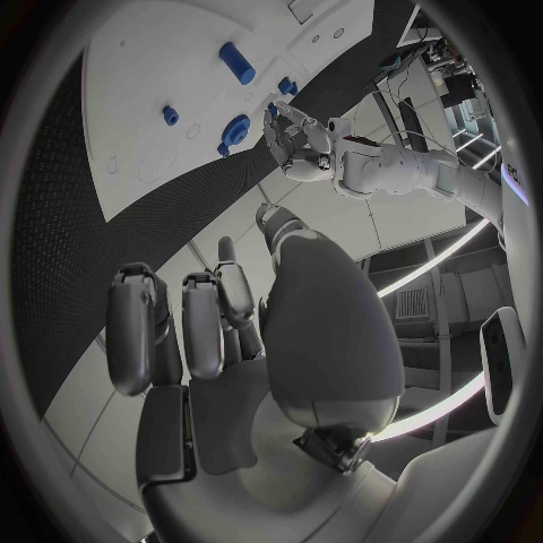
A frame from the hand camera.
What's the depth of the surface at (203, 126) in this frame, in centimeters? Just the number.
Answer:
17.9
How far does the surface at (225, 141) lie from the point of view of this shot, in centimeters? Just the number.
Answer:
24.8
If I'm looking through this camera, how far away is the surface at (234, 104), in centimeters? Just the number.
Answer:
18.3
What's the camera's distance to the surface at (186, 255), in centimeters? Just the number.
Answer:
122.0
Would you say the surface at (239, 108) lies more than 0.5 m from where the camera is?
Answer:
no
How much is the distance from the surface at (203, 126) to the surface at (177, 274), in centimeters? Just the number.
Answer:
123.1
